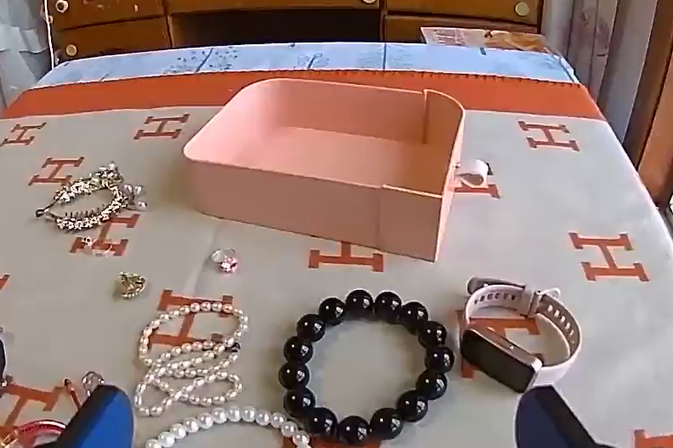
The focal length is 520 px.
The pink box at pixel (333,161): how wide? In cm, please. It's about 18.4 cm across.
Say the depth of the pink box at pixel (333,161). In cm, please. I'd estimate 39.5 cm.
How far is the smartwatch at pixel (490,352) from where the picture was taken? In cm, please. Close to 24.2 cm.
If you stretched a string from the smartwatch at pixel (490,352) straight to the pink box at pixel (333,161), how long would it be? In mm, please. Somewhere around 207 mm.
